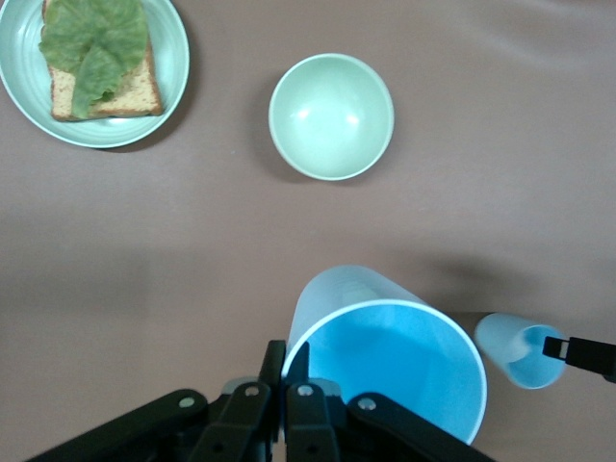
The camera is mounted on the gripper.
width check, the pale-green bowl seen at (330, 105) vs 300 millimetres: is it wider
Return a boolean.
False
